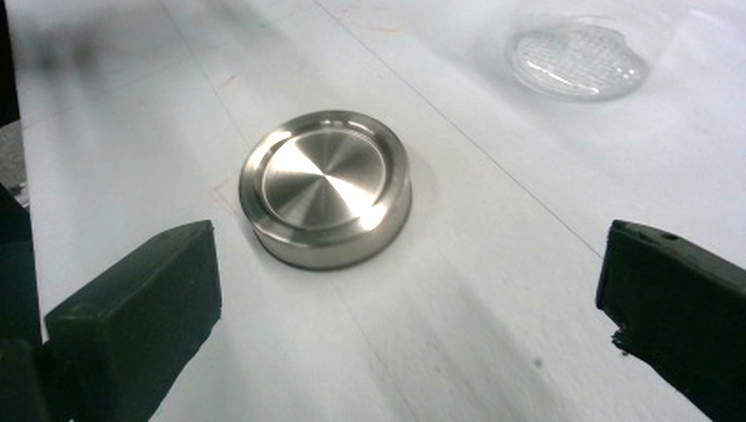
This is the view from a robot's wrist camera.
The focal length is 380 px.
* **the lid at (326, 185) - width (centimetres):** 6.9
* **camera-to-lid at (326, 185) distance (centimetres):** 15.5
